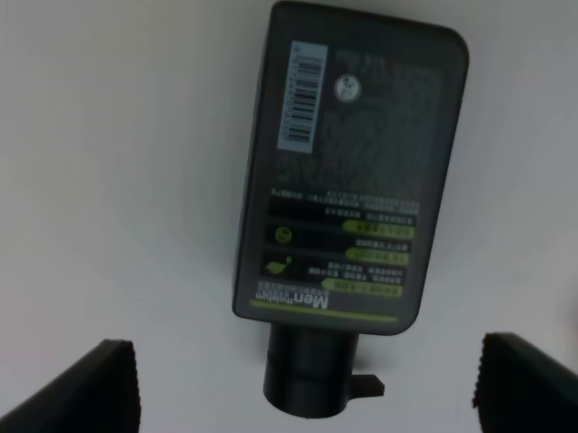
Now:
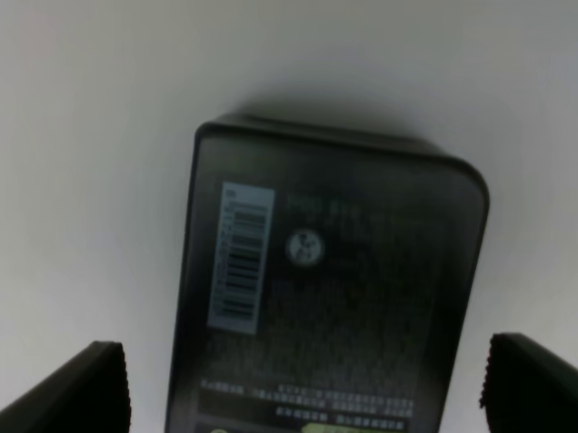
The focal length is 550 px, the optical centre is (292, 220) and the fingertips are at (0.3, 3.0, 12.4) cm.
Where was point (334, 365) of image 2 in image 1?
[366, 176]
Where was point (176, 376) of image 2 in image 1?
[251, 188]
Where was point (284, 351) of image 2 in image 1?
[332, 166]
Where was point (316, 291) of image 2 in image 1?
[355, 121]
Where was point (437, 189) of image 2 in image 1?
[436, 48]
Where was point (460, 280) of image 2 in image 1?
[451, 113]
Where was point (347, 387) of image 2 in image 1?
[374, 192]
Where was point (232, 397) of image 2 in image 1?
[293, 201]
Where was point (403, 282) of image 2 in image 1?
[414, 115]
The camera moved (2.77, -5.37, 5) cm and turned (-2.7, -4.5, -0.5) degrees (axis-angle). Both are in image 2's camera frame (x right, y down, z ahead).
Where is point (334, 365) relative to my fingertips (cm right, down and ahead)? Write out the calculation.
Match in image 1: (366, 176)
Lens distortion: small
Corrected for the turn = (366, 176) rotated by (2.7, 4.5, 0.5) degrees = (412, 150)
Shift in y = 150 - 365 = -215 px
Pixels from centre = 150 - 220 = -70 px
Depth = (focal length · move down - pixels from centre · move ahead) / shift = (550 · (-5.37) - (-70) · 5) / (-215) = (-2953.5 - (-350)) / (-215) = -2603.5 / (-215) = 12.1 cm
Right of the camera = (x - centre x) · depth / focal length = (334 - 292) · 12.1 / 550 = 0.9 cm
Down from the camera = (y - centre y) · depth / focal length = (365 - 220) · 12.1 / 550 = 3.2 cm
From the fingertips = (right, down, depth) - fingertips = (0.9, 3.2, 12.1) - (0.3, 3.0, 12.4) = (0.6, 0.2, -0.3) cm
Is that point where the fingertips would close? yes
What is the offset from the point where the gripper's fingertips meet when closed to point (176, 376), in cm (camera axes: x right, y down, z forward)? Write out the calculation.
Match in image 1: (251, 188)
Lens distortion: small
Corrected for the turn = (251, 188) rotated by (2.7, 4.5, 0.5) degrees = (295, 162)
Shift in y = 162 - 376 = -214 px
Pixels from centre = 162 - 220 = -58 px
Depth = (focal length · move down - pixels from centre · move ahead) / shift = (550 · (-5.37) - (-58) · 5) / (-214) = (-2953.5 - (-290)) / (-214) = -2663.5 / (-214) = 12.4 cm
Right of the camera = (x - centre x) · depth / focal length = (176 - 292) · 12.4 / 550 = -2.6 cm
Down from the camera = (y - centre y) · depth / focal length = (376 - 220) · 12.4 / 550 = 3.5 cm
From the fingertips = (right, down, depth) - fingertips = (-2.6, 3.5, 12.4) - (0.3, 3.0, 12.4) = (-2.9, 0.5, 0.0) cm
Is that point where the fingertips would close? maybe
